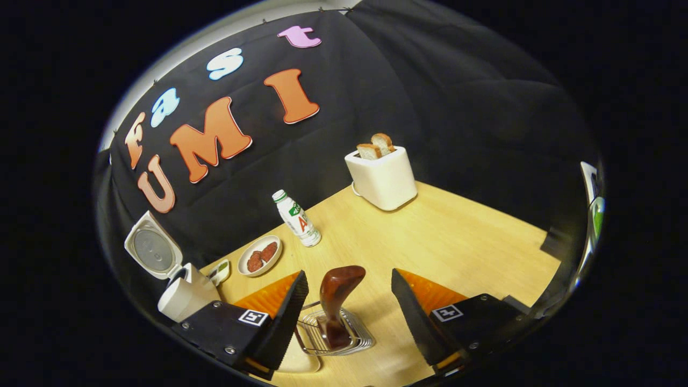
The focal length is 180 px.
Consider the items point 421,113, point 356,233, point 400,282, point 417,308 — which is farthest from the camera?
point 421,113

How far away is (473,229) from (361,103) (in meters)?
0.606

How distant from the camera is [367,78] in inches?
21.25

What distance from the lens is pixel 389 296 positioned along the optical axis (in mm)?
244

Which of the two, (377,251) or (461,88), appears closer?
(377,251)

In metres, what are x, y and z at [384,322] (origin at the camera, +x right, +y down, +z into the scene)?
(0.062, 0.224, 0.200)

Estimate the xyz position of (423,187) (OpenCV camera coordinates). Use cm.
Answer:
(23.7, -3.4, 48.4)

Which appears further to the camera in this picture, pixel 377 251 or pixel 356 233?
pixel 356 233

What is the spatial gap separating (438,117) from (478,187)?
0.430 m

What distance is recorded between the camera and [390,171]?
37.8cm

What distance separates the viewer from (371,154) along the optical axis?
405 millimetres

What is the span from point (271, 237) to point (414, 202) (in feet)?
1.585

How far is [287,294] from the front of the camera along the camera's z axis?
97 mm

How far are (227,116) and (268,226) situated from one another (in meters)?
0.515

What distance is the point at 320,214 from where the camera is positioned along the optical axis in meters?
0.610

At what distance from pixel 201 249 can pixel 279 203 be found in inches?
24.48

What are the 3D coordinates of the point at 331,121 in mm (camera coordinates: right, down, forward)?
(-47, -315, 575)

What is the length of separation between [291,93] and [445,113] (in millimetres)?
691

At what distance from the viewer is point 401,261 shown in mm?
305

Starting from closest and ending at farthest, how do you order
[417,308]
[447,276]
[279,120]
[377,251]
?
[417,308] < [447,276] < [377,251] < [279,120]

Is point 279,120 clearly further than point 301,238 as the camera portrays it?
Yes

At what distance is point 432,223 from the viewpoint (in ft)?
1.156

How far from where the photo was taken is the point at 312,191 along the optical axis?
64.7 centimetres
